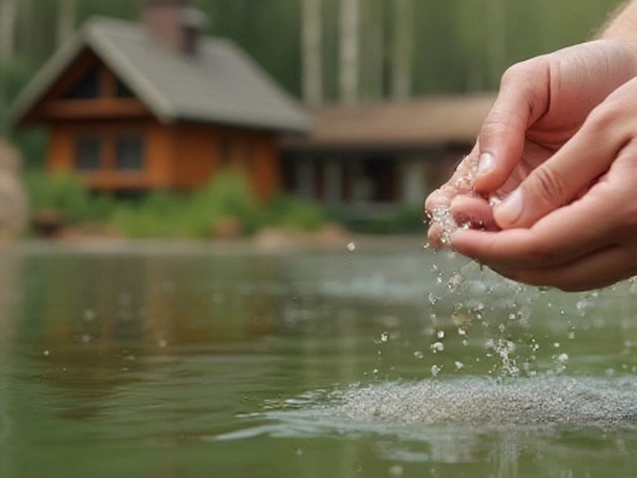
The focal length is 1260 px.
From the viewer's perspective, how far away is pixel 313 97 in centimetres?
2853

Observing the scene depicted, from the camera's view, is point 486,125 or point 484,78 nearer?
point 486,125

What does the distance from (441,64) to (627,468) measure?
1640 inches

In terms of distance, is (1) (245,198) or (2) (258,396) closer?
(2) (258,396)

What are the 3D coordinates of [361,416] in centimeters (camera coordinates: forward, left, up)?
(162, -6, -22)

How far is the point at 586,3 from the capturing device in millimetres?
32394

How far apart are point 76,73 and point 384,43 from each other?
15.2 meters

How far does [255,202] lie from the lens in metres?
22.9

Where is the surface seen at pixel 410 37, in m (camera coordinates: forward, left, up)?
(37.84, -2.78, 6.09)

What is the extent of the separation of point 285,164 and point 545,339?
1040 inches

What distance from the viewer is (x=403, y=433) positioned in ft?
4.90

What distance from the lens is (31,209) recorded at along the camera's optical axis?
20807mm

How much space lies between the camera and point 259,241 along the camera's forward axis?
68.2 feet

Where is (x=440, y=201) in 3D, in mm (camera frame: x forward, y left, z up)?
(1700, -164, 51)

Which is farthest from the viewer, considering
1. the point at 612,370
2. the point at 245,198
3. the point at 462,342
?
the point at 245,198

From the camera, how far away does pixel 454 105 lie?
94.1 ft

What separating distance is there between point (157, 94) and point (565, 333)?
20819 millimetres

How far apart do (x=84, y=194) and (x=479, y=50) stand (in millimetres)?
19616

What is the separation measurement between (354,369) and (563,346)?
72cm

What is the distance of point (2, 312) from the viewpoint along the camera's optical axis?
12.4ft

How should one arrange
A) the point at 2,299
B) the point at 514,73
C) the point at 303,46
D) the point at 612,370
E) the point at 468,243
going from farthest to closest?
the point at 303,46 → the point at 2,299 → the point at 612,370 → the point at 514,73 → the point at 468,243

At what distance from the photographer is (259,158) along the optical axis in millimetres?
27516

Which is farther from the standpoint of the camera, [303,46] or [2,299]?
[303,46]
